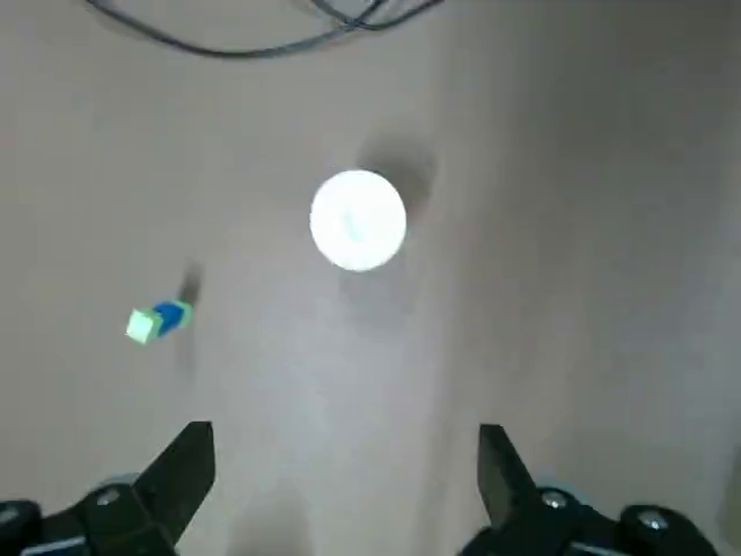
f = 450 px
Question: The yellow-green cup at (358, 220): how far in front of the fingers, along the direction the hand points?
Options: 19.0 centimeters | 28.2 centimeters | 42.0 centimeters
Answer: 19.0 centimeters

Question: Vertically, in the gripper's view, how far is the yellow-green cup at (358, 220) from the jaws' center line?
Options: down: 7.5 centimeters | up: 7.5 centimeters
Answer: up: 7.5 centimeters

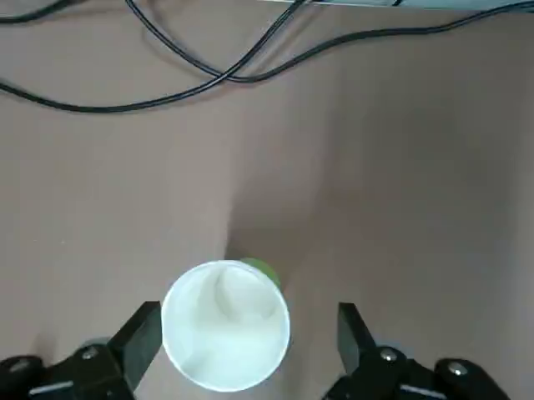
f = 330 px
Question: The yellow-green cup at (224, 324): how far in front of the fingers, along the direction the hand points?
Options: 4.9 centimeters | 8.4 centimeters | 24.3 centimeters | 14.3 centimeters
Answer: 8.4 centimeters

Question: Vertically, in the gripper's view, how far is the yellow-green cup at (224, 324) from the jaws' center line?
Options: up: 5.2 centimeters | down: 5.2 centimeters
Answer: down: 5.2 centimeters

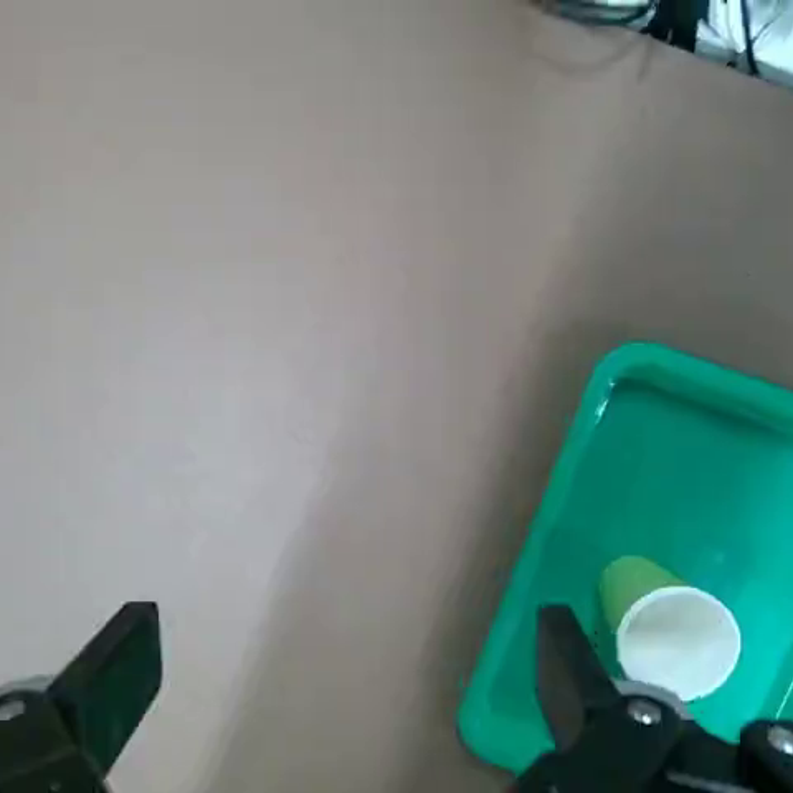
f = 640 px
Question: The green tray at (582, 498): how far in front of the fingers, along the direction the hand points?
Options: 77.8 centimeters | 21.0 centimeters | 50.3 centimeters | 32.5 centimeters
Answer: 32.5 centimeters

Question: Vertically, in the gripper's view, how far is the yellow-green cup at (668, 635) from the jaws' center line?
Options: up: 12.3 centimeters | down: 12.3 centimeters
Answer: down: 12.3 centimeters

